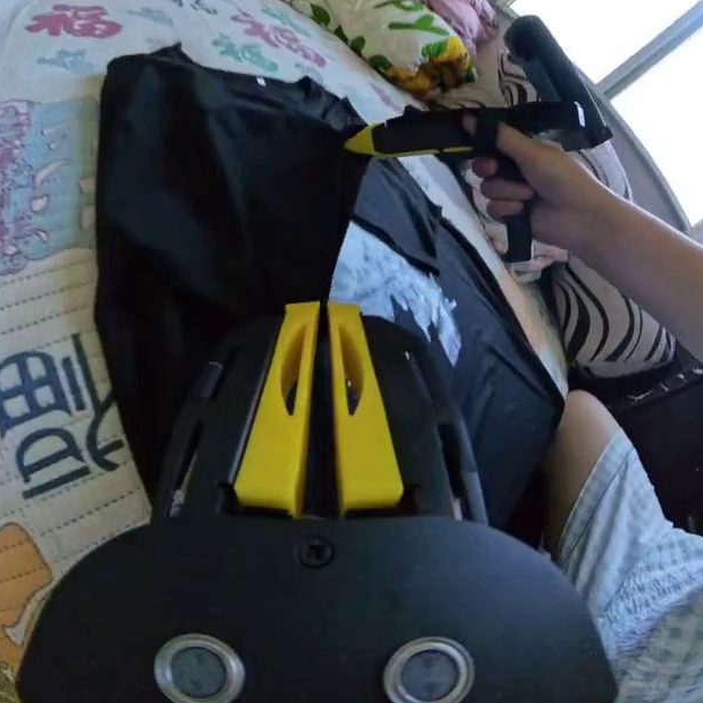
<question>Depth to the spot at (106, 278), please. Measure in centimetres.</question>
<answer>The depth is 13.8cm.</answer>
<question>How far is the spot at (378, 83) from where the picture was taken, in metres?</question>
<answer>Its depth is about 0.649m.</answer>
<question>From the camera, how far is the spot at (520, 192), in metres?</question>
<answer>Approximately 0.205m.</answer>
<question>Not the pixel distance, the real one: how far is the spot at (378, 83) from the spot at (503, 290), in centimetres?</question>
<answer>My estimate is 62.3cm.</answer>
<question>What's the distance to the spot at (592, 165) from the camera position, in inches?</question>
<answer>I'd say 22.5in.</answer>
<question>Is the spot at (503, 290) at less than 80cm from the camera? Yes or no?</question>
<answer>Yes.</answer>
